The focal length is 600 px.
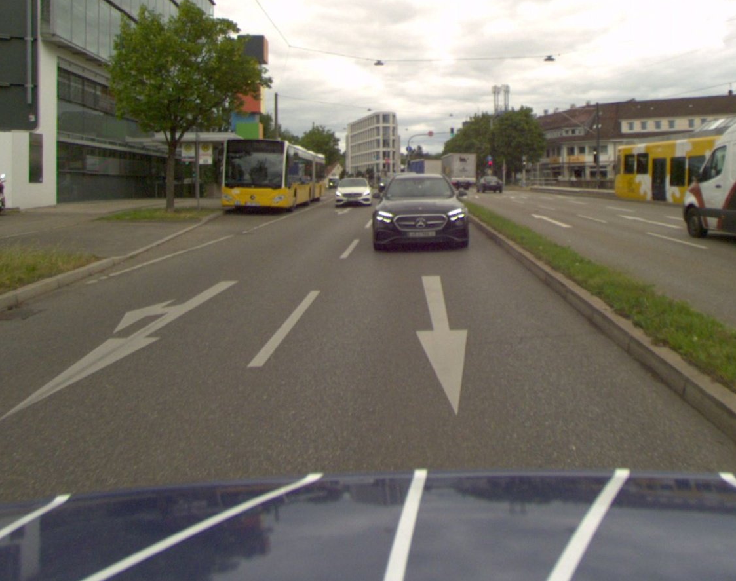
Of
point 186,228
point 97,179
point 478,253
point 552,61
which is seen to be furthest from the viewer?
point 97,179

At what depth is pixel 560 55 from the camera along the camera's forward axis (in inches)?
1079

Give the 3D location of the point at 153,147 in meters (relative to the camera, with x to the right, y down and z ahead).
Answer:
(-13.77, -9.46, 39.09)

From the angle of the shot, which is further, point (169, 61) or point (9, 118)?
point (169, 61)

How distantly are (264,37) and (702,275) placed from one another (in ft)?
135

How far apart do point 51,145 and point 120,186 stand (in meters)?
7.60

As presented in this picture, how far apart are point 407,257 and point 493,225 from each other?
12.9 ft

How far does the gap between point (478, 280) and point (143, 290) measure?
5.01m

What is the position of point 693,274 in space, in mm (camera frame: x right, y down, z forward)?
(5053, -241, 8916)

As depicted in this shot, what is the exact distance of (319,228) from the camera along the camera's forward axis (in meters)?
18.2

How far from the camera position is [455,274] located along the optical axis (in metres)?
9.53

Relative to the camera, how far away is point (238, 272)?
10.7m

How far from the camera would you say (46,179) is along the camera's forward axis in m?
25.6

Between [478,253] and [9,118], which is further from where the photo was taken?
[478,253]

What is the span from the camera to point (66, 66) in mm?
26080

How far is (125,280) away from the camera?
1038cm

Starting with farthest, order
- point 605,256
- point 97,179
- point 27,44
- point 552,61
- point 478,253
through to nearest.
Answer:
point 97,179 → point 552,61 → point 478,253 → point 605,256 → point 27,44

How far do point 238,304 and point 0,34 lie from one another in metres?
5.89

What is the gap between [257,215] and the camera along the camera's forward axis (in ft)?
80.4

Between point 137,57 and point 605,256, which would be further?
point 137,57

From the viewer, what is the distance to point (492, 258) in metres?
11.0

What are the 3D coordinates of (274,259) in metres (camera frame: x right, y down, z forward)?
(-1.77, -0.68, 12.09)

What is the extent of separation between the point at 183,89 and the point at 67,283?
11.6 metres
